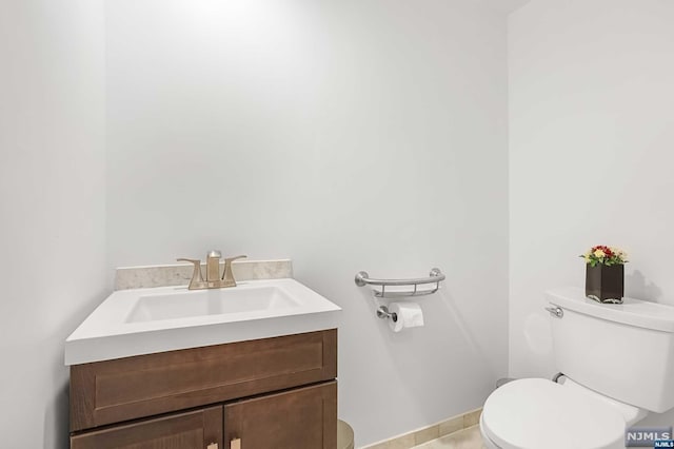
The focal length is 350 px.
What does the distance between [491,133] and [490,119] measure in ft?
0.26

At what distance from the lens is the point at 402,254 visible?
179 cm

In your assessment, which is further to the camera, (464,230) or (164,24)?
(464,230)

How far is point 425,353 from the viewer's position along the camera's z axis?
1.84 meters

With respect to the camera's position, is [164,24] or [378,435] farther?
[378,435]

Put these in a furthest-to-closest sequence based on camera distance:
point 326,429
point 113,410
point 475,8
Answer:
point 475,8, point 326,429, point 113,410

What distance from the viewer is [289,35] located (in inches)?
60.7

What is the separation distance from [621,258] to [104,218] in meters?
2.07

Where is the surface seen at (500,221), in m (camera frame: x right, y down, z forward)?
(0.99, -0.02, 2.09)

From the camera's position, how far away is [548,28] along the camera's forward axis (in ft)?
6.27

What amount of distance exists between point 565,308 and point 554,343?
0.19m

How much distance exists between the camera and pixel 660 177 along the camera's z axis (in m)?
1.47

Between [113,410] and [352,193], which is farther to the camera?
[352,193]

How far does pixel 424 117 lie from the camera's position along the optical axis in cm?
185

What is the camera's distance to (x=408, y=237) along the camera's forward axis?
1.80 meters

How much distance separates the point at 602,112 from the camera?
1.67 meters

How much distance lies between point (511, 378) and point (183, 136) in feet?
7.13

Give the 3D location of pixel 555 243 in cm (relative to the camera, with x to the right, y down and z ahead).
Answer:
(118, 11, 187)

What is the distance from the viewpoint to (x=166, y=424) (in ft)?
2.73

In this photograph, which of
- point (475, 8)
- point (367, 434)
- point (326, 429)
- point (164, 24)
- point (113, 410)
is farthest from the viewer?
point (475, 8)

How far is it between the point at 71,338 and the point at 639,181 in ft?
6.93

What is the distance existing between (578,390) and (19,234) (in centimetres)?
191

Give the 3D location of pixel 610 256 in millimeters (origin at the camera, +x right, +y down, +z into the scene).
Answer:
(1140, 134, 1445)
